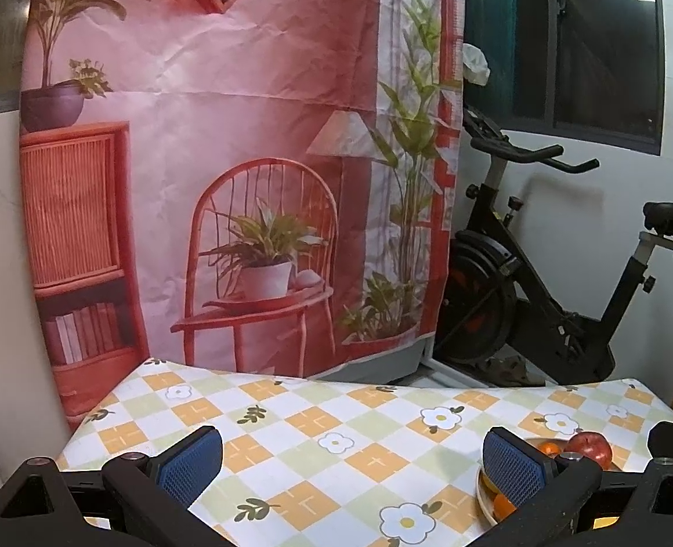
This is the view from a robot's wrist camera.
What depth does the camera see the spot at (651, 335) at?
Roughly 1.227 meters.
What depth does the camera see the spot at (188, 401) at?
Roughly 0.561 meters.
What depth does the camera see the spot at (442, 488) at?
Roughly 0.415 meters.
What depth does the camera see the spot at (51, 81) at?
Roughly 0.592 meters.
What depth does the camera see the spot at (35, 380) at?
Roughly 0.916 meters.
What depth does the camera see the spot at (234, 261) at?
Roughly 0.949 meters.
